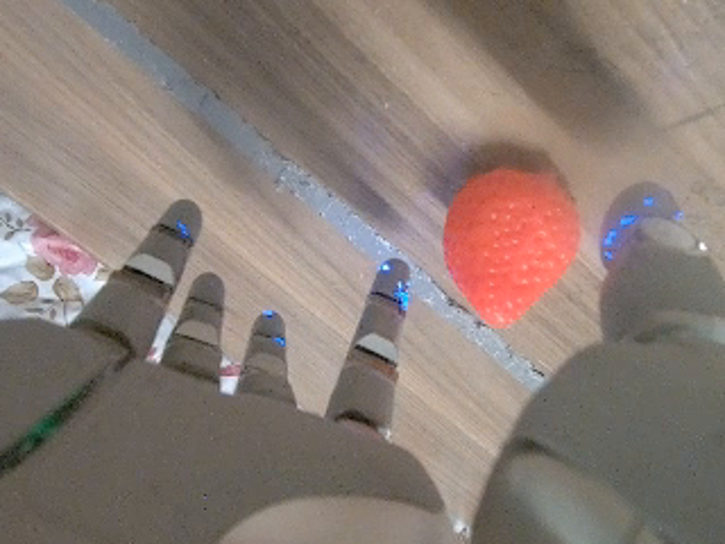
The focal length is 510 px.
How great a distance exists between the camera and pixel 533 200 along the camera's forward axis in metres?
0.158

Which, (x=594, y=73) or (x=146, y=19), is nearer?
(x=594, y=73)

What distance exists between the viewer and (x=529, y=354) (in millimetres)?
256

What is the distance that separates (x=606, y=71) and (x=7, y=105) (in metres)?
0.304

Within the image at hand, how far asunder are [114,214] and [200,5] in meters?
0.193

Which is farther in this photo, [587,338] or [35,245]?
[35,245]

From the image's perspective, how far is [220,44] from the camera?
0.186 m

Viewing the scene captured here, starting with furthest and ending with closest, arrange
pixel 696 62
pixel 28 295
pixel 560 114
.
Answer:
pixel 28 295 > pixel 560 114 > pixel 696 62

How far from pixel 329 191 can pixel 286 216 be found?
0.121 feet

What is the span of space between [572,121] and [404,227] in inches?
3.28

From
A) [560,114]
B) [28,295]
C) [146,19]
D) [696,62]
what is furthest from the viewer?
[28,295]

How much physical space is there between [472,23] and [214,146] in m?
0.133

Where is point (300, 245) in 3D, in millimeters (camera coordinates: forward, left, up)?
(267, 34, 13)

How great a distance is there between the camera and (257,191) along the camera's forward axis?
0.803ft

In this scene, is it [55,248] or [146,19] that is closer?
[146,19]

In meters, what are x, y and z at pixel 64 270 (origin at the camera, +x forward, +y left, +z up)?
(0.400, 0.247, 0.001)

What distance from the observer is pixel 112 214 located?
1.079 feet

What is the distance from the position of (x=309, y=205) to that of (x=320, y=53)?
0.076m

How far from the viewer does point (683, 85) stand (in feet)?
0.450

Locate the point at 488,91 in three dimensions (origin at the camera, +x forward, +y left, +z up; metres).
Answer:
(0.160, -0.038, 0.051)

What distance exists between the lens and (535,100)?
0.511ft

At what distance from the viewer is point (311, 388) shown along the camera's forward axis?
426 mm

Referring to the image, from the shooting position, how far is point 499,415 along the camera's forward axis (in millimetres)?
320
